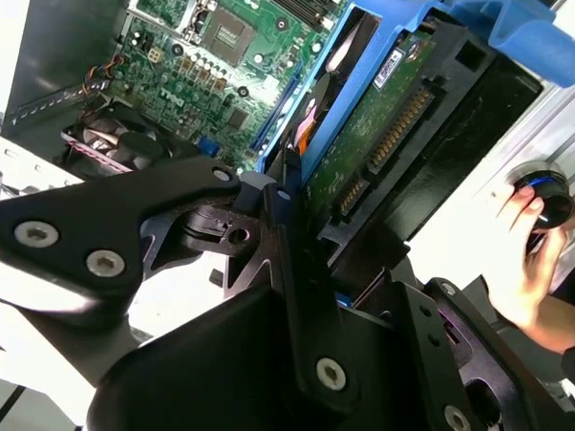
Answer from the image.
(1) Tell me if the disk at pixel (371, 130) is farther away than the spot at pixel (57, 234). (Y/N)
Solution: Y
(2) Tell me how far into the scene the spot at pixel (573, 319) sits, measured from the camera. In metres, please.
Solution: 0.586 metres
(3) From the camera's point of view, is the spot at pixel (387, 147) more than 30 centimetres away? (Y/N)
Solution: N
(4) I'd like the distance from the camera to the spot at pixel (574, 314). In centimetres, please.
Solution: 59.5 centimetres
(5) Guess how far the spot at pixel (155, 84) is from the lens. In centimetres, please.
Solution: 39.7 centimetres
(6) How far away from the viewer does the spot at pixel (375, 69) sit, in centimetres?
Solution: 12.5 centimetres
